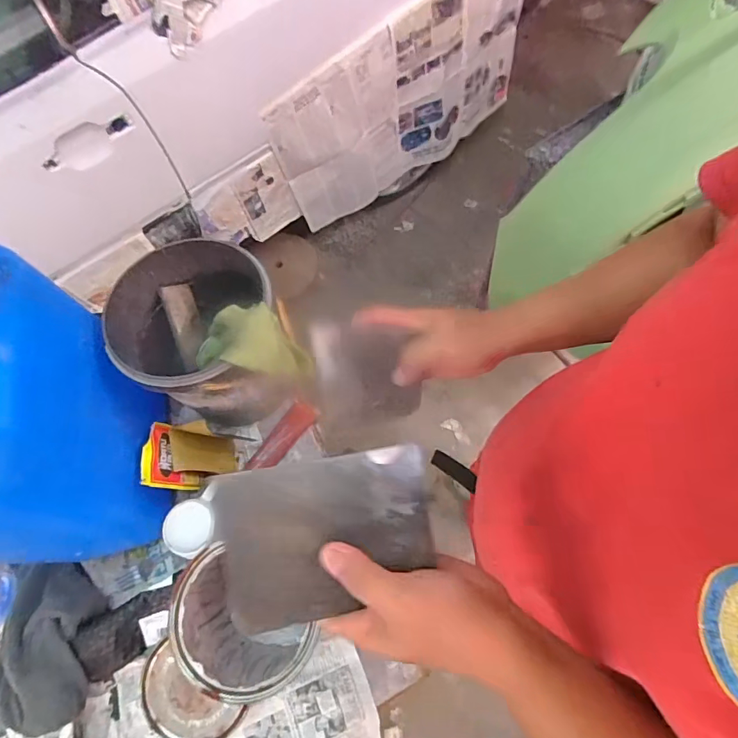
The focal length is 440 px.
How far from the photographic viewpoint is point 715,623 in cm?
20.1

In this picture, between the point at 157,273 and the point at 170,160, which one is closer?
the point at 157,273

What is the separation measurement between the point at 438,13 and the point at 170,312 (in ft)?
4.072

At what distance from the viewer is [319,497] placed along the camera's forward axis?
0.298m

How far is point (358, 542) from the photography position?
295 mm

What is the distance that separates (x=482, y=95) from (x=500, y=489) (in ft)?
5.681

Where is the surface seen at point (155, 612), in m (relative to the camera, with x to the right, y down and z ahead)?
(-0.309, 0.353, 0.645)

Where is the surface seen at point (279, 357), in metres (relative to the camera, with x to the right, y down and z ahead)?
(-0.115, -0.015, 0.573)

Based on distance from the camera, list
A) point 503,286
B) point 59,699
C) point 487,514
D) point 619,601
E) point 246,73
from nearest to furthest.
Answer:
point 619,601, point 487,514, point 59,699, point 503,286, point 246,73

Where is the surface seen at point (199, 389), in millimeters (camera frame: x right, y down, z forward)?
(-220, 26, 576)

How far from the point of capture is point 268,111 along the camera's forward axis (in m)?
1.271

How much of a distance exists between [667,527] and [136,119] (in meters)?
1.325

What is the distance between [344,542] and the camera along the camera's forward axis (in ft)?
0.941

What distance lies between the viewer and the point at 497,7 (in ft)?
4.711

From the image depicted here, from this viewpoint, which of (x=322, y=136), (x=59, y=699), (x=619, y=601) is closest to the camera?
(x=619, y=601)

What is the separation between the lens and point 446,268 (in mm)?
1743

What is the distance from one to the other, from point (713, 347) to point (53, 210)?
55.75 inches

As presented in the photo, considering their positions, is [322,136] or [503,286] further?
[322,136]

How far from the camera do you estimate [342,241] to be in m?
1.790

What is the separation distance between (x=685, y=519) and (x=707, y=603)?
0.128 ft

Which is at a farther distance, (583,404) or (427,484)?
(427,484)

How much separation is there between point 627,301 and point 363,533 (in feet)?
1.015

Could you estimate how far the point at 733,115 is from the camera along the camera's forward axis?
684mm
